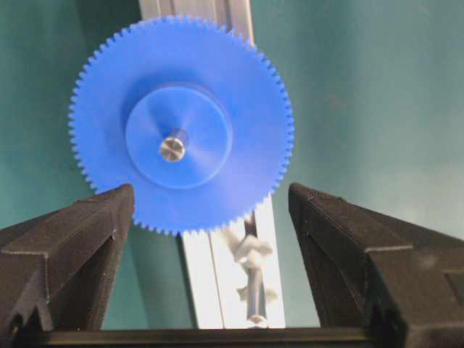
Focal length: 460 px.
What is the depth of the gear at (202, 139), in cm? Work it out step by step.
Actual size ≈ 11.7 cm
Edge pixels: (91, 56), (271, 191)
Apparent size = sqrt((271 - 91)^2 + (191 - 56)^2) = 225 px
Depth = focal length * actual size / apparent size = 460 * 11.7 / 225 = 23.9 cm
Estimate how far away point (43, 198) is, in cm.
31.0
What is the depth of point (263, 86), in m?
0.233
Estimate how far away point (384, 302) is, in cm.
9.2
